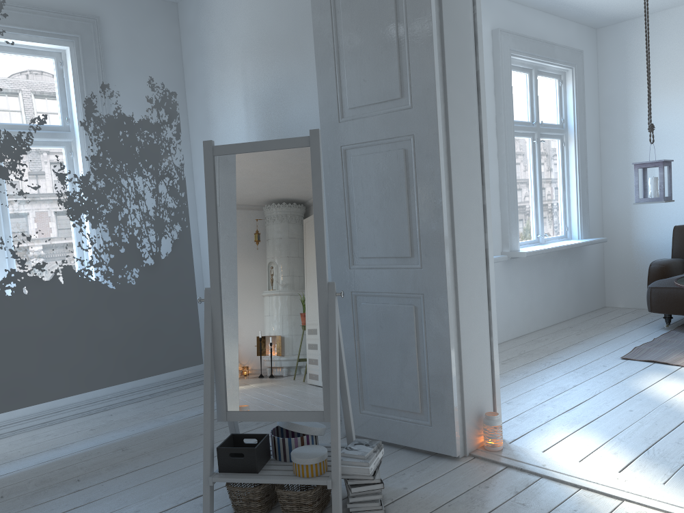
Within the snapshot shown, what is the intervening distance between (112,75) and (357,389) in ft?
8.61

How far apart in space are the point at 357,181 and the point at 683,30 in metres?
4.33

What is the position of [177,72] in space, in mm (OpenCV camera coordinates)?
(-1166, -1306, 4319)

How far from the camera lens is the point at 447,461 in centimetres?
275

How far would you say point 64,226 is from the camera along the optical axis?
12.9 ft

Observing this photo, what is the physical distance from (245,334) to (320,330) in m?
0.32

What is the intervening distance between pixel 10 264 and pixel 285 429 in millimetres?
2192

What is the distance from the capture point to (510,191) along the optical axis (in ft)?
16.3

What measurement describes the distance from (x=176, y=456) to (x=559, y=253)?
4.03 meters

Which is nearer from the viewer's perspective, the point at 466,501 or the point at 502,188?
the point at 466,501

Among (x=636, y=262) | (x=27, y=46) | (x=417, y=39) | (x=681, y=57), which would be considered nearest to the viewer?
(x=417, y=39)

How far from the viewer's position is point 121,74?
160 inches

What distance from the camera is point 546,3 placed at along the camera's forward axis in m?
5.20

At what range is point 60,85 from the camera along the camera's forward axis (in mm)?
3883

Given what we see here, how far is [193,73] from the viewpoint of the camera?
14.0 ft

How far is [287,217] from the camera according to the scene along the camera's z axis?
2.40 metres

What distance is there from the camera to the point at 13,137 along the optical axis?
313 cm

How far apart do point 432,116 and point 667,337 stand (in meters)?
3.21

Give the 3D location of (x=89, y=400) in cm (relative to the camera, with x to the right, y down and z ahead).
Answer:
(-163, 93, 389)

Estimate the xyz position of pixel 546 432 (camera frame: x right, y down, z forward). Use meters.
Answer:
(1.02, 0.88, 3.01)

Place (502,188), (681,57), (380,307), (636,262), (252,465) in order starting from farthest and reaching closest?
1. (636,262)
2. (681,57)
3. (502,188)
4. (380,307)
5. (252,465)

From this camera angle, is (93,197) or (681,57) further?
(681,57)
